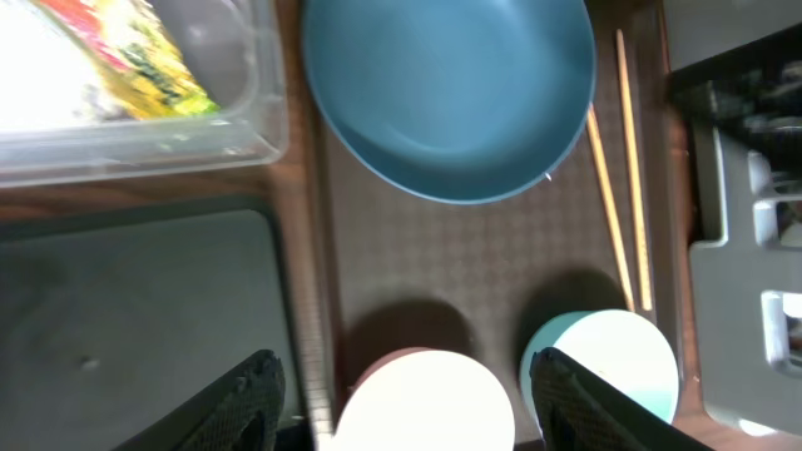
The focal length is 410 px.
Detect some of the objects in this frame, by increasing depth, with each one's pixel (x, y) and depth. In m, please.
- yellow snack packet: [130, 48]; 0.237 m
- clear plastic container: [232, 48]; 0.277 m
- blue bowl: [454, 102]; 0.315 m
- wooden chopstick: [592, 124]; 0.341 m
- wooden chopstick: [642, 251]; 0.348 m

